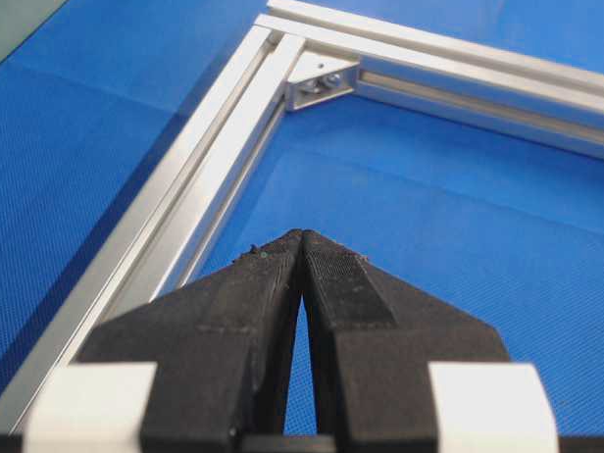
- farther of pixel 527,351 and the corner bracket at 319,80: the corner bracket at 319,80
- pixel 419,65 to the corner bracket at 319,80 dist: 4.9 centimetres
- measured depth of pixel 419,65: 30.4 centimetres
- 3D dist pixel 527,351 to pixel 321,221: 10.1 centimetres
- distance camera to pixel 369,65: 31.5 centimetres
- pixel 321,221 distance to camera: 28.0 centimetres
